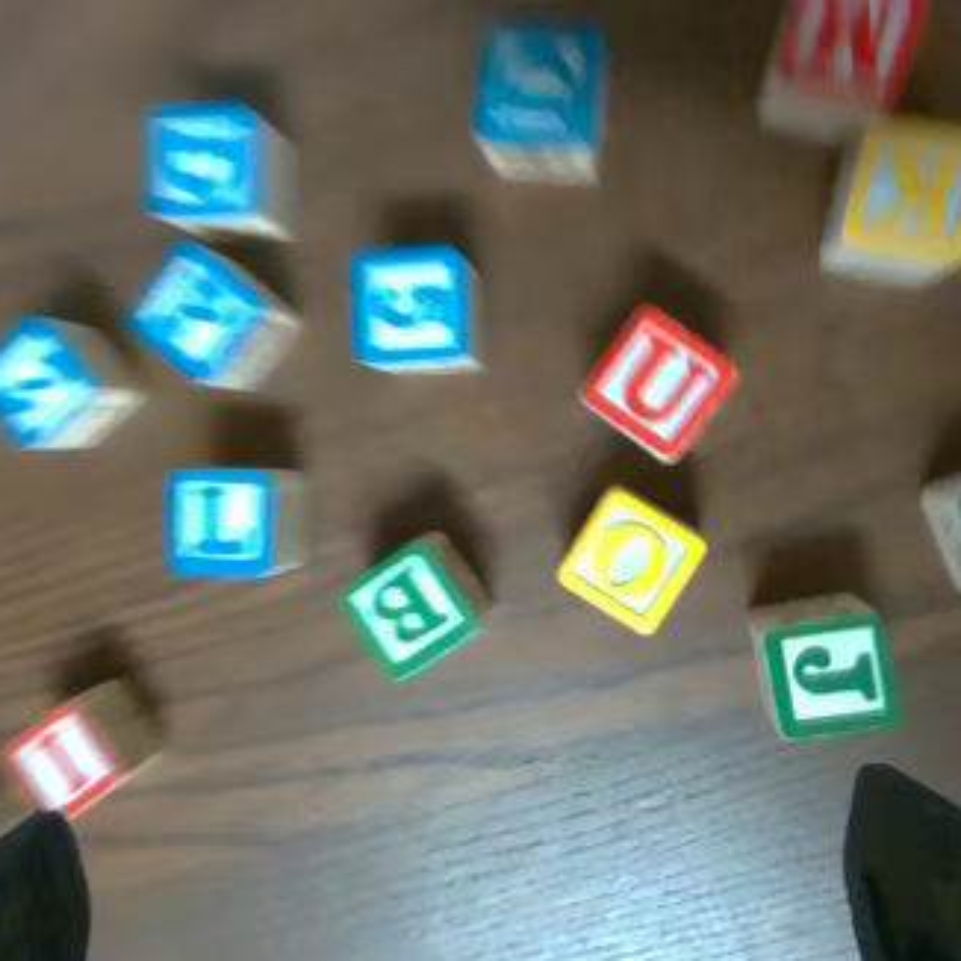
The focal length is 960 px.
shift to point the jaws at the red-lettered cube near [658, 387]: 6cm to the right, 0cm up.
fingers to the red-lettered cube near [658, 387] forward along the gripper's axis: 17cm.
